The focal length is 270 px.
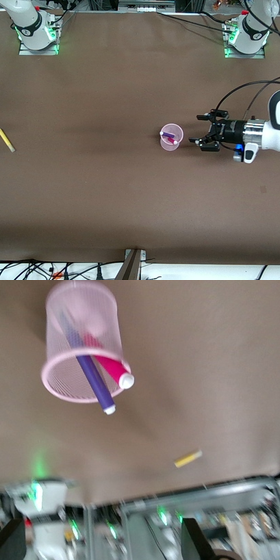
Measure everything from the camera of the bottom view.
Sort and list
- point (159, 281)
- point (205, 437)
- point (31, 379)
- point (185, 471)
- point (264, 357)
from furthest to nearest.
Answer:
point (185, 471), point (205, 437), point (264, 357), point (31, 379), point (159, 281)

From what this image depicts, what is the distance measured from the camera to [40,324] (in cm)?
31.5

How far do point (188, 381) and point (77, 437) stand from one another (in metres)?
0.307

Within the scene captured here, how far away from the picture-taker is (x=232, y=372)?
0.484 meters

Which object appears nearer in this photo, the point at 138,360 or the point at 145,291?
the point at 145,291

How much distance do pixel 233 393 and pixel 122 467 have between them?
0.526 metres

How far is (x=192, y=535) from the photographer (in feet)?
0.424

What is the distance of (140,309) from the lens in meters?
0.322

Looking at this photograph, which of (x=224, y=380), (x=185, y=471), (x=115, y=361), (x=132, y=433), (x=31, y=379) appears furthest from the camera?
(x=185, y=471)

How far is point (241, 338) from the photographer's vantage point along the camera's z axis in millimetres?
400

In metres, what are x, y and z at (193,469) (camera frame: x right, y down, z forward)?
(0.225, 0.210, 1.142)

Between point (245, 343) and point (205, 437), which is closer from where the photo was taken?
point (245, 343)

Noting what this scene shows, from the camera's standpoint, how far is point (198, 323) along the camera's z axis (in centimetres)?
35.9

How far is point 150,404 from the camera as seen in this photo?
545mm

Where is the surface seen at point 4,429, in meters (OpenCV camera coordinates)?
(-0.289, 0.021, 0.547)

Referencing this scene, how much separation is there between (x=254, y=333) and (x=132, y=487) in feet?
3.502

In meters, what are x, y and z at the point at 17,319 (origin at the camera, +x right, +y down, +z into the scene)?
(-0.144, -0.118, 0.302)

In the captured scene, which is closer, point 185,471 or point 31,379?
point 31,379

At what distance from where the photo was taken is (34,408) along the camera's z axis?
1.605ft

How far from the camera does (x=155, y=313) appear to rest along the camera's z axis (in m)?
0.332

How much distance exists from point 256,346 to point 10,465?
708mm

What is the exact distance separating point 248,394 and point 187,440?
0.259 metres

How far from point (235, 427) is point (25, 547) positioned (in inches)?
26.86
